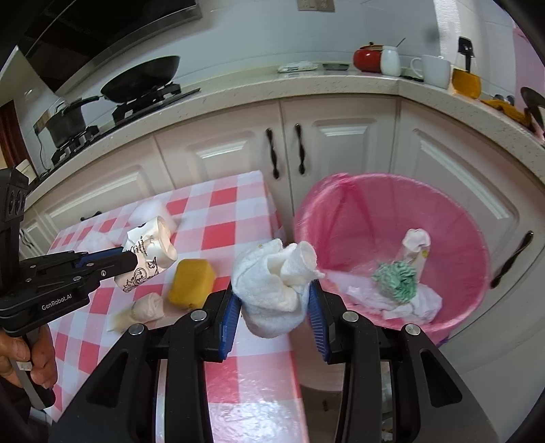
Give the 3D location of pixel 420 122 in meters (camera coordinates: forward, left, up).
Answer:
(0.336, -0.321, 0.225)

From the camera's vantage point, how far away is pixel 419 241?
0.877 feet

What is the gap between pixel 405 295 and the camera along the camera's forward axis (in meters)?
0.230

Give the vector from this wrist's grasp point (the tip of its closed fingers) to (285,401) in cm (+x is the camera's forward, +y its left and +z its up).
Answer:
(2.3, -1.0, -13.6)

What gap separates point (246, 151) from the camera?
460 millimetres

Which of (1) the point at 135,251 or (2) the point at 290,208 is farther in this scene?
(2) the point at 290,208

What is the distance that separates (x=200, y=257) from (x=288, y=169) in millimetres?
310

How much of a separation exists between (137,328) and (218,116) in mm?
431

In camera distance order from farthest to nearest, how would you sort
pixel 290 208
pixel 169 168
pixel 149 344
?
pixel 290 208 > pixel 169 168 > pixel 149 344

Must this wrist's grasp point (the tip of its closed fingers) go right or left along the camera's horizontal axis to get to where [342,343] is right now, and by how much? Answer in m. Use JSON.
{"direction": "right", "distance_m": 0.024}

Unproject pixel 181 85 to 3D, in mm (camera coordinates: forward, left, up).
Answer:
(752, 435, 654)

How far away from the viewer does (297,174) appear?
1.691ft

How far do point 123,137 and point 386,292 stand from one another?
58.0cm

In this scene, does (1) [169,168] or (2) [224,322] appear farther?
(1) [169,168]

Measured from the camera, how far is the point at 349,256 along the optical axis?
1.153 feet

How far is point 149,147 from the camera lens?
1.343ft

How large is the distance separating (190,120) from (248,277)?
1.390ft

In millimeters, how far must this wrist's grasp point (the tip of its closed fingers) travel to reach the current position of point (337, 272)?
223

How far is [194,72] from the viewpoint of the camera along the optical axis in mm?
725

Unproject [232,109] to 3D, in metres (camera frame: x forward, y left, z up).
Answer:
(0.386, 0.087, 0.241)

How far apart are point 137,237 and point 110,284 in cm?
22.3

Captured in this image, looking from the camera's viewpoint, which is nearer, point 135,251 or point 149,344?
point 149,344

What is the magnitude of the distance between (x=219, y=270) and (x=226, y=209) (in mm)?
137

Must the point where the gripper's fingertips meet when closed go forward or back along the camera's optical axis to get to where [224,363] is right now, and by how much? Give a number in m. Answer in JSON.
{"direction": "forward", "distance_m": 0.059}

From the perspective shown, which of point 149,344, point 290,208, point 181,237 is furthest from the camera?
point 290,208

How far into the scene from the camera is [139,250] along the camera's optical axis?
16.6 centimetres

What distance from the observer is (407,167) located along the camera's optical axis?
439 mm
